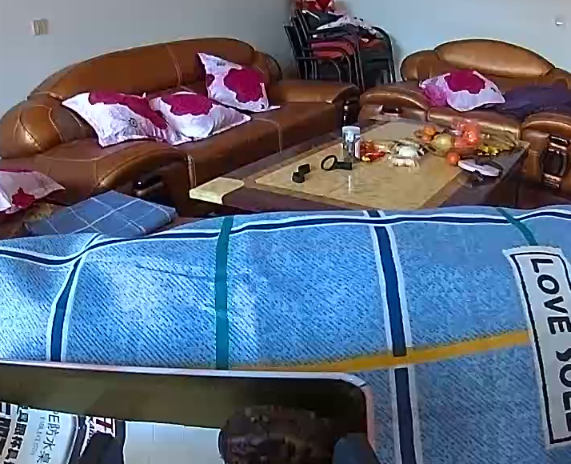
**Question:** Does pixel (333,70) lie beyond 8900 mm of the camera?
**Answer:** Nope

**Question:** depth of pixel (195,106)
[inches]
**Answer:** Roughly 97.2 in

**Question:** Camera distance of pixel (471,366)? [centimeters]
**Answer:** Roughly 19.6 cm

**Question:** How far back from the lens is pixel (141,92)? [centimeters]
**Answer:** Roughly 257.7 cm

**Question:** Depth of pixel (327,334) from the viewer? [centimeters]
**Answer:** Roughly 21.2 cm

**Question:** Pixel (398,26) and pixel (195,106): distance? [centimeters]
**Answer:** Roughly 226.3 cm

